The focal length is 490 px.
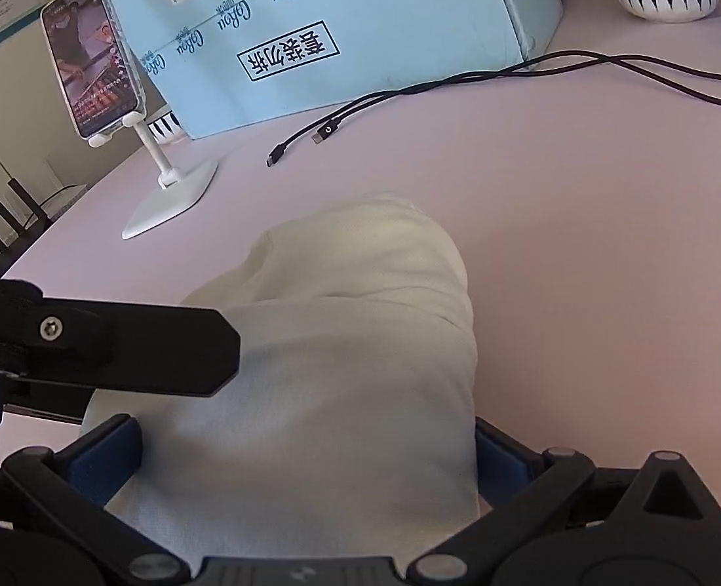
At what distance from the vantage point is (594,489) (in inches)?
3.14

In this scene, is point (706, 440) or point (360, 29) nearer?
point (706, 440)

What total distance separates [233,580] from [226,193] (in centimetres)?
39.4

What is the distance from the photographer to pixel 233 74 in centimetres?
49.9

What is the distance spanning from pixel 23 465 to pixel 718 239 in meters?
0.239

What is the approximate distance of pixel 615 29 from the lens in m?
0.352

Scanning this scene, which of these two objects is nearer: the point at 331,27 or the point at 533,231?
the point at 533,231

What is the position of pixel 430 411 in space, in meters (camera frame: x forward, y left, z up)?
(0.108, -0.016, -0.026)

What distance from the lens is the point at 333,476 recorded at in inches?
3.86

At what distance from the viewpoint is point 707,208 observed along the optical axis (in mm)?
178

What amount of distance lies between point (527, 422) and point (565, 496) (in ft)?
0.263

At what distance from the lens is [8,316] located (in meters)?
0.075

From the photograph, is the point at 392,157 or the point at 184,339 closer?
the point at 184,339

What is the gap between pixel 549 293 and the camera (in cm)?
18.7

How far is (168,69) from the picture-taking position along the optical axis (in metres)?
0.533

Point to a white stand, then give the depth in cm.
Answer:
(172,196), 44.9 cm

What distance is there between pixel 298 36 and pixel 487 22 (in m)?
0.186

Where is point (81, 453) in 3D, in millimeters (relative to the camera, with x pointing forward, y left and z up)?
(89, 59, -35)
